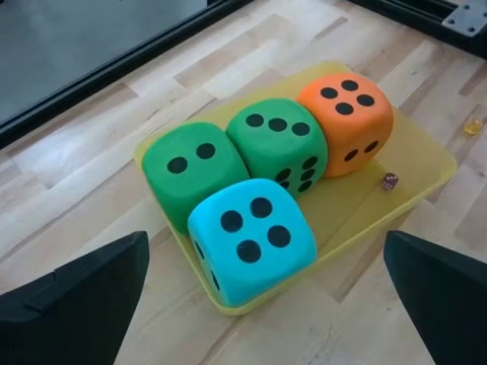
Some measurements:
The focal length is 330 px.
Query: Does the teal die at pixel (252,233) lie closer than 9 inches to the tips of the claw? (yes/no)
Result: yes
Query: Is the gripper more to the left than the orange die at pixel (348,106) is? (yes/no)
Result: yes
Query: From where this photo was taken, how far away is the orange die at pixel (348,106)?
Result: 12.3 inches
Query: what's the forward distance to the yellow tray at pixel (424,173) from the fingertips along the gripper's pointing direction
Result: 10.0 inches
